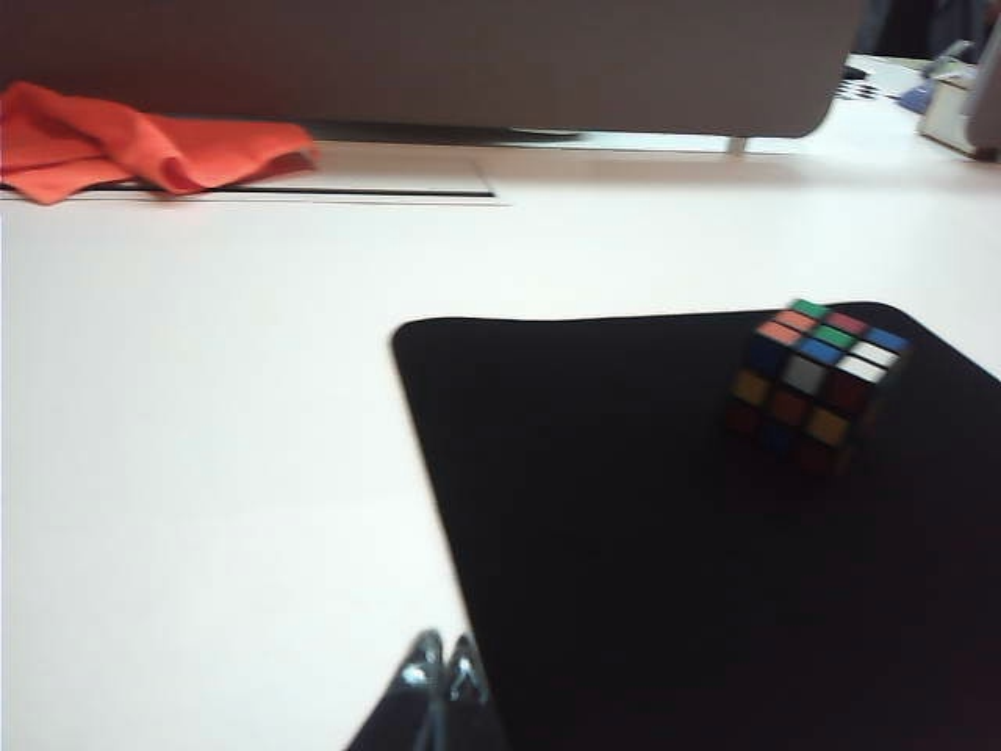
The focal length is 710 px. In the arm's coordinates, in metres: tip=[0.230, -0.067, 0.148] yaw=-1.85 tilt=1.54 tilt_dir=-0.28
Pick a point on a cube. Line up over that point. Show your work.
Cube: pixel (818, 368)
Going straight down, the gripper lands: below the image
Error right in the image ≈ 0.149 m
Error up in the image ≈ 0.216 m
Image right, in the arm's axes = (cos(yaw), sin(yaw)) = (cos(-1.85), sin(-1.85)) = (-0.276, -0.961)
Image up, in the arm's axes = (-sin(yaw), cos(yaw)) = (0.961, -0.276)
Move = error right * image right + error up * image up = 0.149 * (-0.276, -0.961) + 0.216 * (0.961, -0.276) = (0.166, -0.203) m
Goal = tip + move = (0.230, -0.067) + (0.166, -0.203) = (0.396, -0.270) m
Length of the move = sqrt(0.166^2 + (-0.203)^2) = 0.262 m
Already lined up (within 0.02 m)? 0.262 >= 0.02, so no
